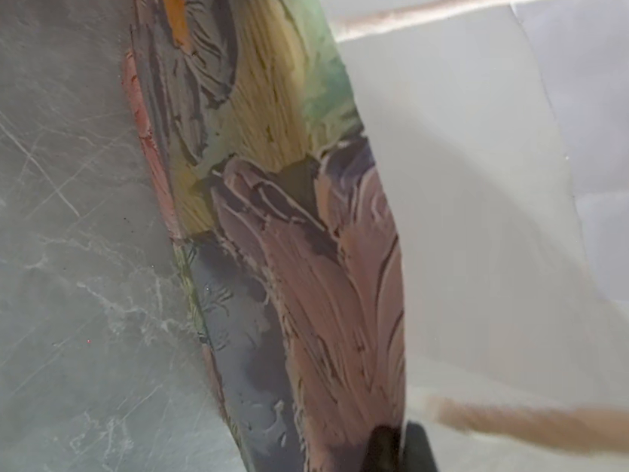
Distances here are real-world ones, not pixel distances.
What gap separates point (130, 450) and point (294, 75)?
303 mm

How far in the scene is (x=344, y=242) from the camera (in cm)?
9.1

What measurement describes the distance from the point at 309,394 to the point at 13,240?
10.40 inches

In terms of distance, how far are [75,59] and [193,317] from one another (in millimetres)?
166

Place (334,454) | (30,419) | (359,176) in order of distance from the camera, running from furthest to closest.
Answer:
1. (30,419)
2. (334,454)
3. (359,176)

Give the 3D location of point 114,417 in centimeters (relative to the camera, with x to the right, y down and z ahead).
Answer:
(-11.1, 9.5, 33.5)

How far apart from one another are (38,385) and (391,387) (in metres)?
0.290

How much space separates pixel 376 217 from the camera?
85 millimetres

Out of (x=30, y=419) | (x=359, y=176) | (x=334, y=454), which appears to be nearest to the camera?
(x=359, y=176)

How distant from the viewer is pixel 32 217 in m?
0.326

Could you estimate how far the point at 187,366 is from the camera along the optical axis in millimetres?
344

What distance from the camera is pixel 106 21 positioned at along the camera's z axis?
0.336 metres

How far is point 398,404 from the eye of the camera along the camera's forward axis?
0.299ft

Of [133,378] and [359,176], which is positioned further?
[133,378]

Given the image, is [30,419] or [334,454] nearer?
[334,454]

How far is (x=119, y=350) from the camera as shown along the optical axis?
0.336 meters

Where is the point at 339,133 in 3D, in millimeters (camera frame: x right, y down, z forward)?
(5, -16, 86)

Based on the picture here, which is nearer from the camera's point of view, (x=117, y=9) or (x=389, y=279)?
(x=389, y=279)

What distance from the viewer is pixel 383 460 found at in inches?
3.40

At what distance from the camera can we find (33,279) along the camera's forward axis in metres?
0.326

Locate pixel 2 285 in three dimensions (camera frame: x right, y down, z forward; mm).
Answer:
(-168, 22, 323)

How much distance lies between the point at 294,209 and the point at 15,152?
280 millimetres

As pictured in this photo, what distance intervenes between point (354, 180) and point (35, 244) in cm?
29.1
